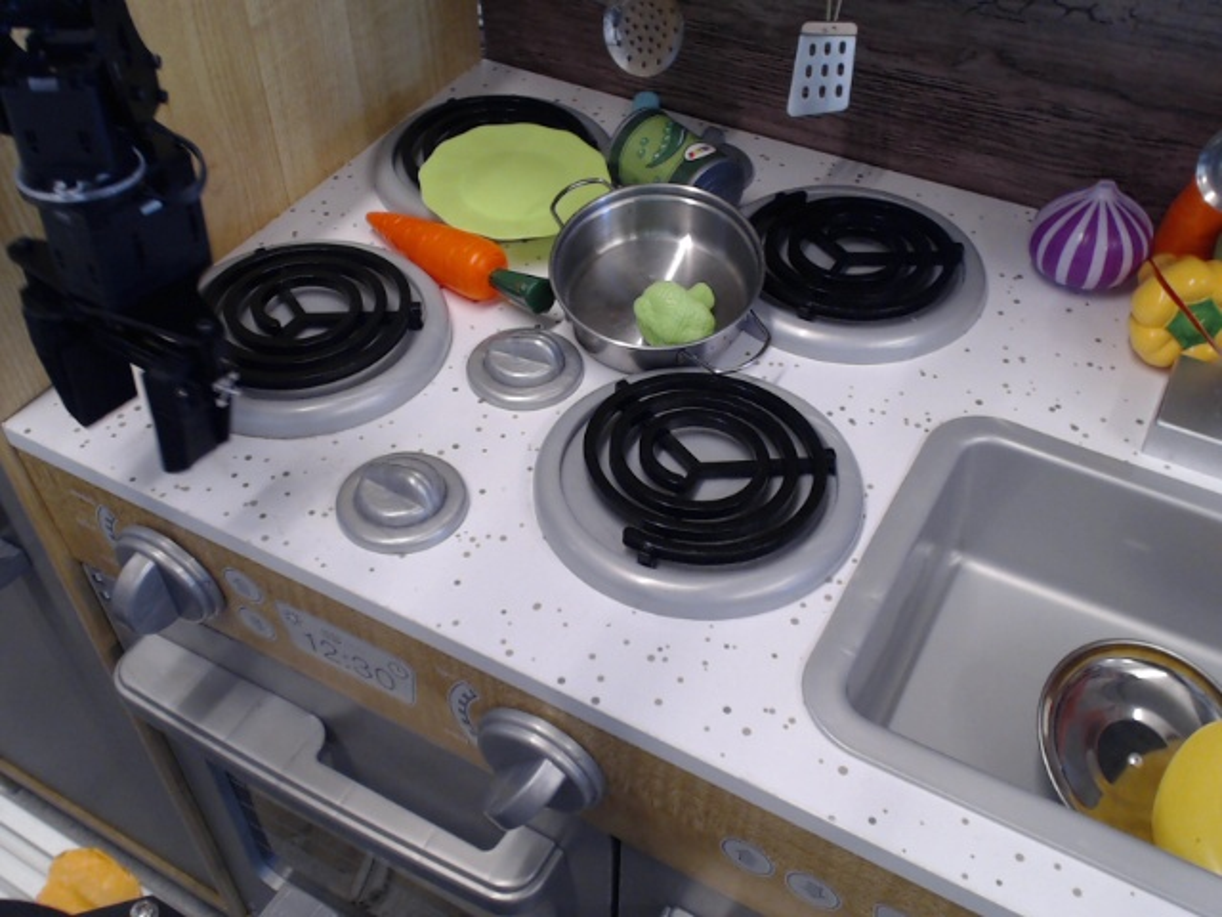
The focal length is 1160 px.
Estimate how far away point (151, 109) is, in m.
0.38
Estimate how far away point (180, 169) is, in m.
0.39
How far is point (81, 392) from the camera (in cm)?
44.1
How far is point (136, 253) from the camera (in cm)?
39.0
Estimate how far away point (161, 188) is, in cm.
38.9
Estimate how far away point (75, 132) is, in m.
0.36
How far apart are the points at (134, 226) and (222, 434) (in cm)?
8.5
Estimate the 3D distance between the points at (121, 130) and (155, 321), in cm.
6.1
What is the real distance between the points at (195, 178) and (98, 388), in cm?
10.1
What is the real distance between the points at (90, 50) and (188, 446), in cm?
13.4
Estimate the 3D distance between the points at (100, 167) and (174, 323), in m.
0.05
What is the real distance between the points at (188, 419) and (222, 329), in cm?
4.0
